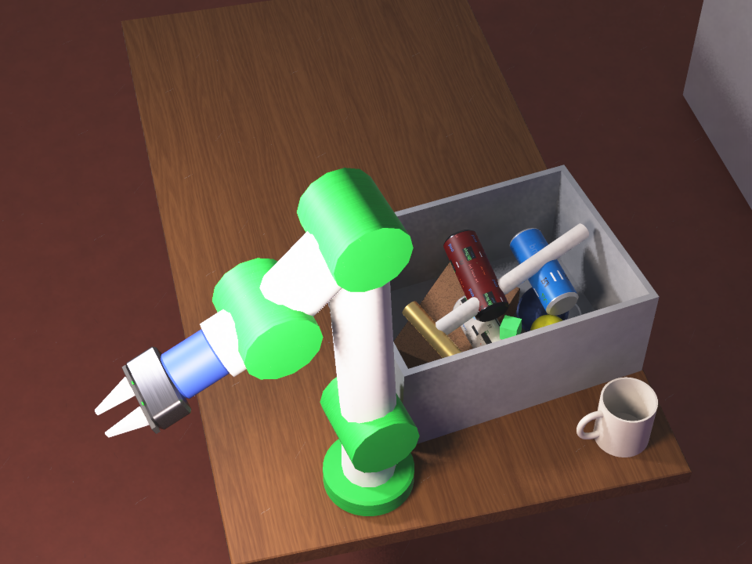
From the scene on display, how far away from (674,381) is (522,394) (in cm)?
108.9

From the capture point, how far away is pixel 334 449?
2.031 meters

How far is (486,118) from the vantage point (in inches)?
101.17

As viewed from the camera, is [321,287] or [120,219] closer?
[321,287]

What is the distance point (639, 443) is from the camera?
205.2 centimetres

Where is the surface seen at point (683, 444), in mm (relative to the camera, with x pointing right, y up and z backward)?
(645, -341, -2979)

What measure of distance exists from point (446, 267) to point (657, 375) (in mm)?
1019

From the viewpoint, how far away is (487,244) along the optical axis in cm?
229.2

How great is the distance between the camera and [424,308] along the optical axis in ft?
7.181

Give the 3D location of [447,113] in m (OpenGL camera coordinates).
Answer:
(0.130, 0.306, -2.579)

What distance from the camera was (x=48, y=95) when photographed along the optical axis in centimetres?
371.1

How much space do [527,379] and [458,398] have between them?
11.1 centimetres

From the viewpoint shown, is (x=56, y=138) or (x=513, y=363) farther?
(x=56, y=138)

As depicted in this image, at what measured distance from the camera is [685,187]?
3.504 m

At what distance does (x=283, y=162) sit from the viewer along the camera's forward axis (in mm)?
2486

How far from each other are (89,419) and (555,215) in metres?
1.209

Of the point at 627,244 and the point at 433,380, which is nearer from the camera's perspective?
the point at 433,380
